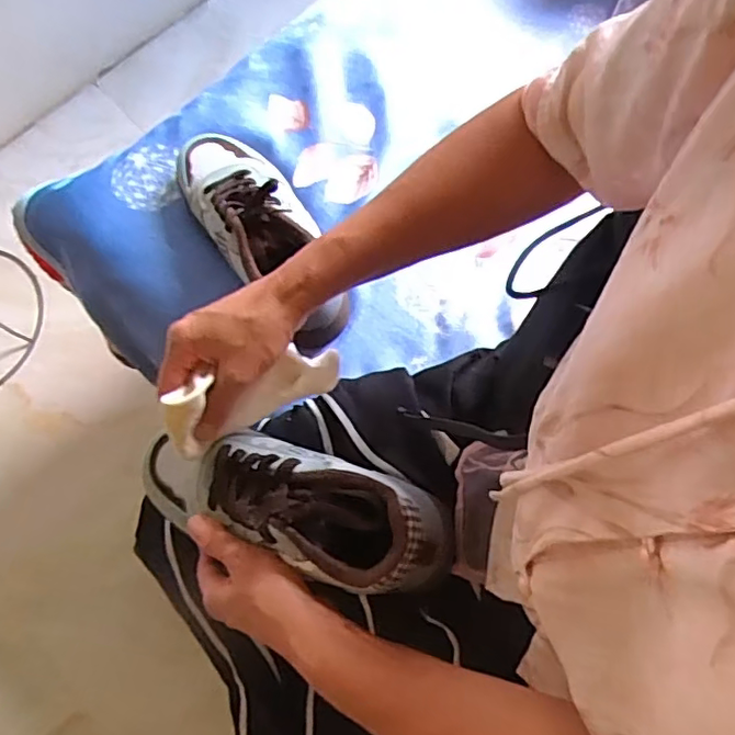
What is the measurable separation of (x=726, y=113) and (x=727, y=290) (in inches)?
2.59

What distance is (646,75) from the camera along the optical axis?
11.91 inches

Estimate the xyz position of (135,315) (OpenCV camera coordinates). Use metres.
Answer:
(-0.255, -0.057, 0.709)

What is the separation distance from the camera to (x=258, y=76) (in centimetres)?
77.5

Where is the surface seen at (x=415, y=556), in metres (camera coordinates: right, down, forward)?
(0.032, 0.125, 0.426)

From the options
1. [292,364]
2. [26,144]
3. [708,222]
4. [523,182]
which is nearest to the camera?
[708,222]

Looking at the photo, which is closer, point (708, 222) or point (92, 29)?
point (708, 222)

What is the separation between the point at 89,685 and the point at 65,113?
118.8 cm

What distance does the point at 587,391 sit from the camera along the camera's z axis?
29.6 centimetres

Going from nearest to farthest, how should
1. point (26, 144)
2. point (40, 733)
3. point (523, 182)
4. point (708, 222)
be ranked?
point (708, 222)
point (523, 182)
point (40, 733)
point (26, 144)

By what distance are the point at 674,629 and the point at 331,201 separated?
560mm

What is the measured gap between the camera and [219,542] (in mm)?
483

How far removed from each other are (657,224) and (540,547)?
0.161 meters

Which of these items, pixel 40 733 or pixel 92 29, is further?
pixel 92 29

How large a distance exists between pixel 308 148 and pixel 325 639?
521 millimetres

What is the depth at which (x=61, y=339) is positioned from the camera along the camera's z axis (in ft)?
4.343

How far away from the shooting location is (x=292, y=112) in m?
0.746

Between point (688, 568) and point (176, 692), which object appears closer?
point (688, 568)

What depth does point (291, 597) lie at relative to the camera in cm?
44.7

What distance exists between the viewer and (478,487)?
47.0 cm

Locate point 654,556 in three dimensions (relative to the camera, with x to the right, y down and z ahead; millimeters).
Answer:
(120, 79, 269)

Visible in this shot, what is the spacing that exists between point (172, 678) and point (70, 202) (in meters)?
0.838

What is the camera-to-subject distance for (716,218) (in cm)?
24.1
